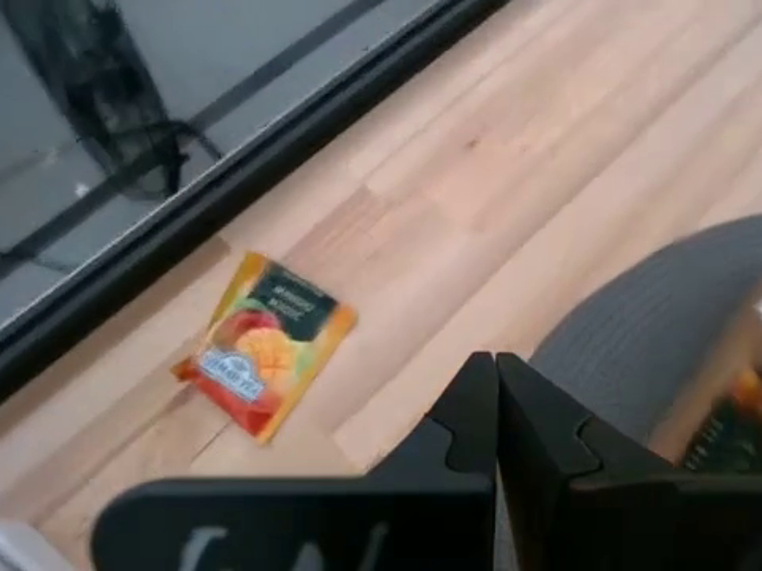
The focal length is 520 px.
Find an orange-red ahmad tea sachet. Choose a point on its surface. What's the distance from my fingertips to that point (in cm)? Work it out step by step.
Where the fingertips would meet: at (496, 380), depth ~ 11.0 cm
Orange-red ahmad tea sachet: at (280, 324), depth ~ 25.6 cm
Forward = object depth - fingertip depth = 25.6 - 11.0 = 14.6 cm
Right of the fingertips ~ -9.4 cm
Down from the fingertips ~ -0.2 cm
Total distance = sqrt(forward**2 + right**2 + down**2) = sqrt(14.6**2 + (-9.4)**2 + (-0.2)**2) = 17.4 cm
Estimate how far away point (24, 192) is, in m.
1.367
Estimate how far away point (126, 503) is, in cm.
3.5
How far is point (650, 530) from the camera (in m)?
0.039
